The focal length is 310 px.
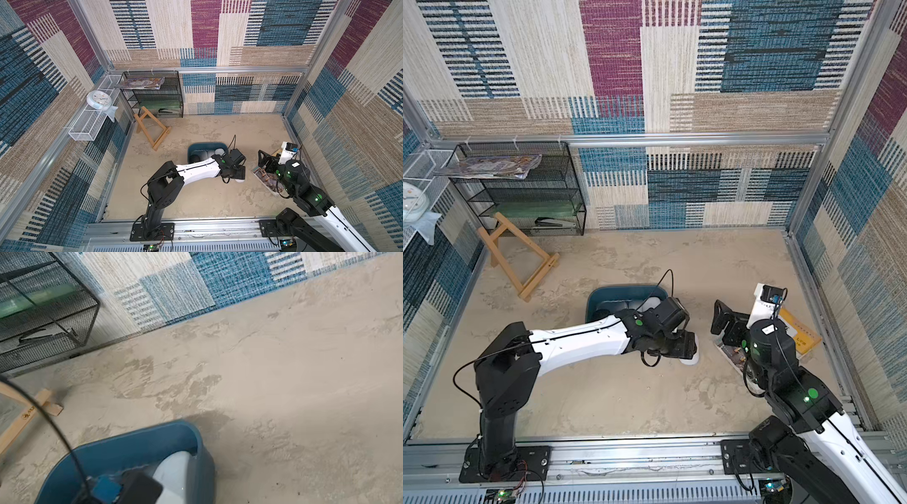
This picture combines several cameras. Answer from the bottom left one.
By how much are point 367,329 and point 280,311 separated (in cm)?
17.3

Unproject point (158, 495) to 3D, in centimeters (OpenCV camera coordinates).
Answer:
(-3.0, 8.5, 25.8)

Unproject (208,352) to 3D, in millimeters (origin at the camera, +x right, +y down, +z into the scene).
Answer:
(18, -46, 592)

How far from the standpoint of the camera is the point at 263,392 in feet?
1.530

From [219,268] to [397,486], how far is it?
0.494 m

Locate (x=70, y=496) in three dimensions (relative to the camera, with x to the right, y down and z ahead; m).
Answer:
(-0.183, 0.159, 0.505)

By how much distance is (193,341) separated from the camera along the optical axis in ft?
2.090

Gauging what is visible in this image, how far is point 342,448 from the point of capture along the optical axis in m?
0.353

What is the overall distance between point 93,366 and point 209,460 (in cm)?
46.0

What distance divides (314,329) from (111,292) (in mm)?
462

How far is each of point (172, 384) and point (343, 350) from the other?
1.011 feet

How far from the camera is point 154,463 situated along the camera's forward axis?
1.585 feet

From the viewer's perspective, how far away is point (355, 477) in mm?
327

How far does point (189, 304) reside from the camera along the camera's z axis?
70.8 cm

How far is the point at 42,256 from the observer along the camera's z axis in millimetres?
670

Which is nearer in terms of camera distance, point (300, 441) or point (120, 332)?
point (300, 441)

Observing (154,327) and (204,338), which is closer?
(204,338)

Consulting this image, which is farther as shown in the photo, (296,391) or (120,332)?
(120,332)

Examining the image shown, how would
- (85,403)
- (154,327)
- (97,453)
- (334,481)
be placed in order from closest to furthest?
1. (334,481)
2. (97,453)
3. (85,403)
4. (154,327)

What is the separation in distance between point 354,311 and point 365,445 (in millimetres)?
228

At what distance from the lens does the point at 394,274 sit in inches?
18.55

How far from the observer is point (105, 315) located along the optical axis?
2.525 ft

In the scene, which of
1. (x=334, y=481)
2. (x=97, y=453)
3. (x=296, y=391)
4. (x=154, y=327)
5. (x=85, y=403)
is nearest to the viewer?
(x=334, y=481)
